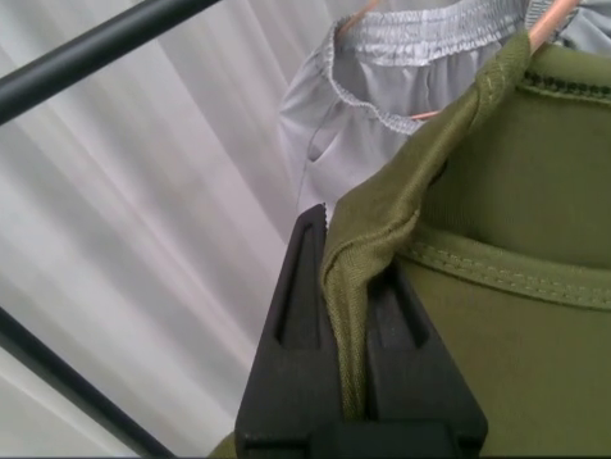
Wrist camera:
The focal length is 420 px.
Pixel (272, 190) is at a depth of 1085 millimeters.
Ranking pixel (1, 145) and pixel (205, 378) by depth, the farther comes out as pixel (205, 378).
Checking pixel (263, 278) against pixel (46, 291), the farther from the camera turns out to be pixel (263, 278).
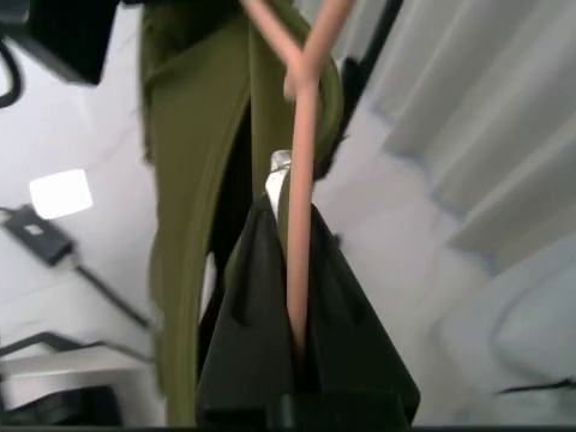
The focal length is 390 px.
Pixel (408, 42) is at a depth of 1323 millimeters.
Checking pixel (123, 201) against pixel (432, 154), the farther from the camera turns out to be pixel (432, 154).
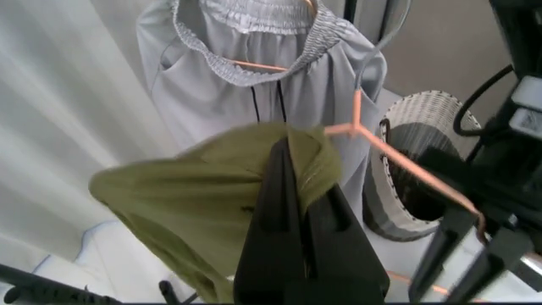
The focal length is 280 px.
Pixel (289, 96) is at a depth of 421 millimeters.
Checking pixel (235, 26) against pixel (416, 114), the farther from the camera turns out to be pixel (416, 114).
